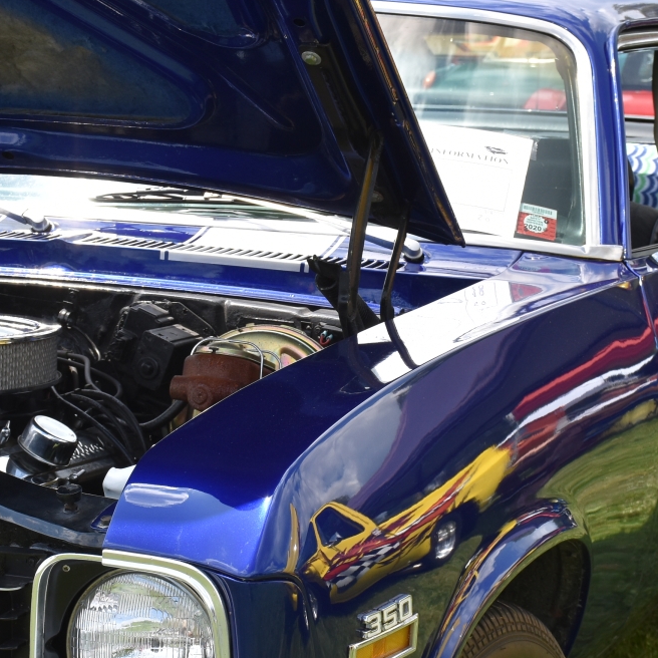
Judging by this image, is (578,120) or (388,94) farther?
(578,120)

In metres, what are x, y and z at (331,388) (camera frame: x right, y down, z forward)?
(0.00, 0.08, 1.90)

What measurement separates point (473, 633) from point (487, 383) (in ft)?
1.18

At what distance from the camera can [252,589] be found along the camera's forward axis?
5.05 ft

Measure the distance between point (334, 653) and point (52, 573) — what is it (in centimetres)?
35

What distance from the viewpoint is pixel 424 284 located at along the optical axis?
2.56 meters

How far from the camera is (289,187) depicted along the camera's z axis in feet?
7.85

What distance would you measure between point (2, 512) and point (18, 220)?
132cm

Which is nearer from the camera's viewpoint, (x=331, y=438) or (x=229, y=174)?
(x=331, y=438)

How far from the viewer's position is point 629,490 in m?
2.39

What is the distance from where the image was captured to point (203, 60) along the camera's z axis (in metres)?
2.22

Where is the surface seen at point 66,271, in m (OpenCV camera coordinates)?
(-0.52, -0.11, 2.71)

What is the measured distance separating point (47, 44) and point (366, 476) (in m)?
1.03

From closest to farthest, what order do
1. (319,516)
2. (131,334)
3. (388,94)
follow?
(319,516) → (388,94) → (131,334)

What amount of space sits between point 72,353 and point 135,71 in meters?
0.59

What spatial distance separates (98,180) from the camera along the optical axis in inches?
109

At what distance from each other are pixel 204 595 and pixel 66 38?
111 centimetres

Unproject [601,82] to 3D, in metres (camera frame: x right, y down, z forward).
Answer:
(0.55, -0.49, 2.73)

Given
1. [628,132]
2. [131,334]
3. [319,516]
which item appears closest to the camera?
[319,516]

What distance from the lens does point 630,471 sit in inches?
93.5

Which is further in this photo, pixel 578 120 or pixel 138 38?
pixel 578 120

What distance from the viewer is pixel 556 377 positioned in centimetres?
215

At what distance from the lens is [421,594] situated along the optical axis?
1.76 meters
